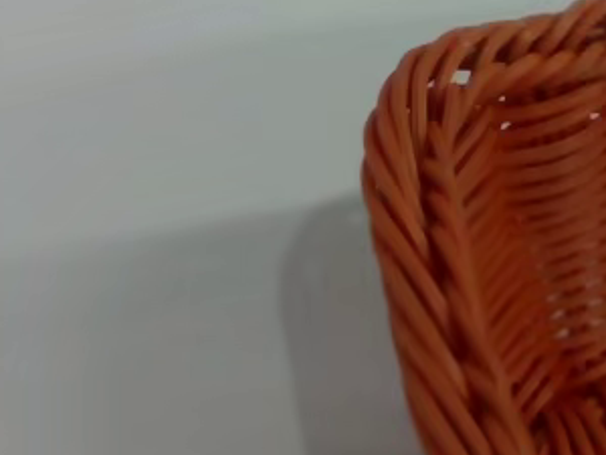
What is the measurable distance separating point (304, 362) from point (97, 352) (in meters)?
0.045

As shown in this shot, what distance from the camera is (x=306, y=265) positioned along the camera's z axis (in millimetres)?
288

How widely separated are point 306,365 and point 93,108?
0.300ft

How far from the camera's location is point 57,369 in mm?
267

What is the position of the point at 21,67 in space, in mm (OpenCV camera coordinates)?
(-72, -41, 322)

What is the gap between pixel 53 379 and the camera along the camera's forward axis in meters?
0.266

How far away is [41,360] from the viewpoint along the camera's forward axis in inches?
10.58

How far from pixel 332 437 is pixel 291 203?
64mm

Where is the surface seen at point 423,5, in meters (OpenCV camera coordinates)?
(0.034, -0.063, 0.347)

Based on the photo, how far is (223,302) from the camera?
280mm

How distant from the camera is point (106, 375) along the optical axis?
0.267 m

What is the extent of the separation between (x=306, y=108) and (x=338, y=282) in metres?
0.056

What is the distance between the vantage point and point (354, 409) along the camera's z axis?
10.46 inches

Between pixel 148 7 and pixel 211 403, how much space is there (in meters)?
0.125

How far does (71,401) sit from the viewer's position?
0.263m

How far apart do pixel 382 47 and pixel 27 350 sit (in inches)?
5.04

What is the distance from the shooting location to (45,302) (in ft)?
0.911

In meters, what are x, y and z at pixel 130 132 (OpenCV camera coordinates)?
(-0.043, -0.024, 0.310)
